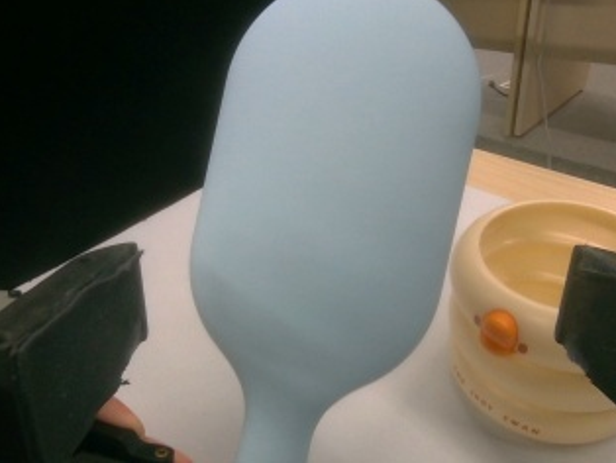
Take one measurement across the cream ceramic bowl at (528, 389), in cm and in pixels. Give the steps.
Actual span ≈ 12.9 cm
Opposite edges: (499, 427), (598, 206)
Span in the image = √((598 - 499)² + (427 - 206)²) = 242 px
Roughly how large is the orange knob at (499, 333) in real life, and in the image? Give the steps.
Actual span ≈ 2.1 cm
Opposite edges: (499, 310), (499, 354)
Span in the image = 354 - 310 = 44 px
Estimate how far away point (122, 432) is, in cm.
17.3
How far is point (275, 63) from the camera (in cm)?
11.3
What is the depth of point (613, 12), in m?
1.27
